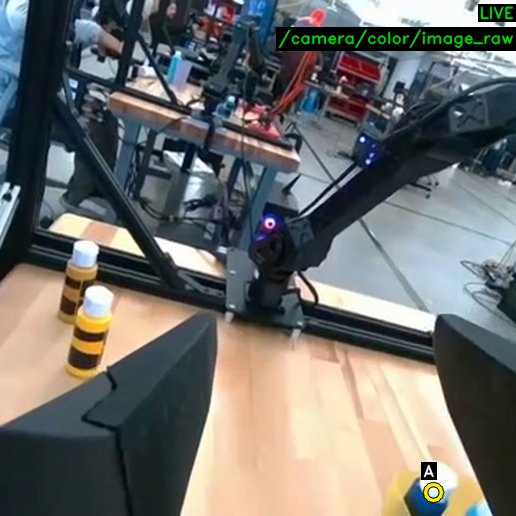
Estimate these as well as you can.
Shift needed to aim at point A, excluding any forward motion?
Shift it 11.8cm right and 28.5cm down.
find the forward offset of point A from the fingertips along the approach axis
21.3cm along the approach axis.
